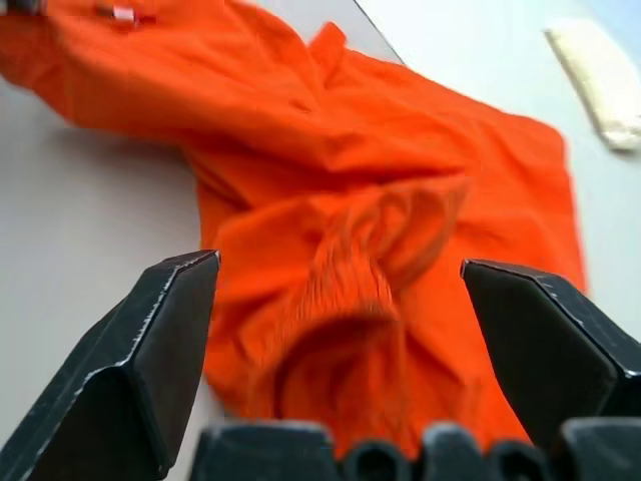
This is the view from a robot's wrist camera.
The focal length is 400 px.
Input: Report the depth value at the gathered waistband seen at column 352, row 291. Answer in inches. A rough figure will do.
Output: 6
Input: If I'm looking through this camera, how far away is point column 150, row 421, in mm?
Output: 61
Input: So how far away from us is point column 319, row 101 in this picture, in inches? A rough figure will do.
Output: 12
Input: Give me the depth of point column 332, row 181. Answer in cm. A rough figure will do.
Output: 23
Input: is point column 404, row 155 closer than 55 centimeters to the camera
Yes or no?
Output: yes
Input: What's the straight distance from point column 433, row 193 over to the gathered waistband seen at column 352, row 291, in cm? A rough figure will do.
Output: 7
